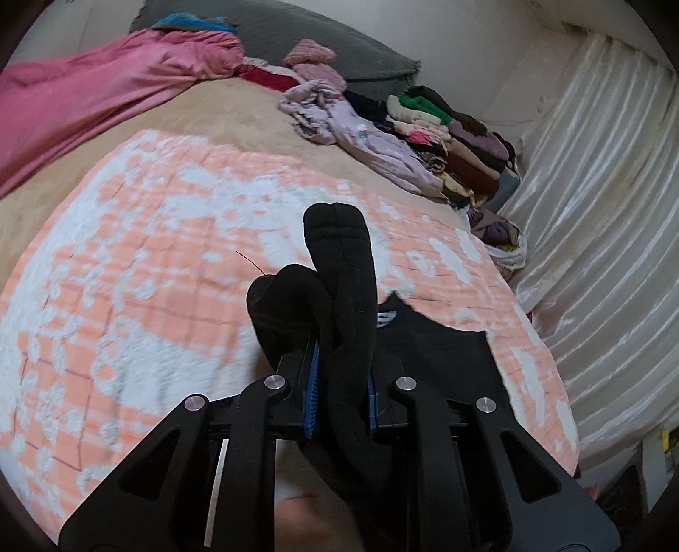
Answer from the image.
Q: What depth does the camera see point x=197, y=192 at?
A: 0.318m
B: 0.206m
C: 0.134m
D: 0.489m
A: A
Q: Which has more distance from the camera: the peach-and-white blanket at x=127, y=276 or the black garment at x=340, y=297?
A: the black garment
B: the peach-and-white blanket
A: B
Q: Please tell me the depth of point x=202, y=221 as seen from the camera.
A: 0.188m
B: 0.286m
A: B
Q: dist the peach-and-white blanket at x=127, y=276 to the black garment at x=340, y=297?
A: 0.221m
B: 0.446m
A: A
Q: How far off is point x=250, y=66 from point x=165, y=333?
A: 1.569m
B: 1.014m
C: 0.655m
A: A
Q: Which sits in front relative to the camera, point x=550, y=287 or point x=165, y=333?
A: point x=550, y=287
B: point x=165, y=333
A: B
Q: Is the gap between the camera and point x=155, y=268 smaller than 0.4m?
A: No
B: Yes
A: B
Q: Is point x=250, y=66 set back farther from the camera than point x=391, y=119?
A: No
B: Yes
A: A
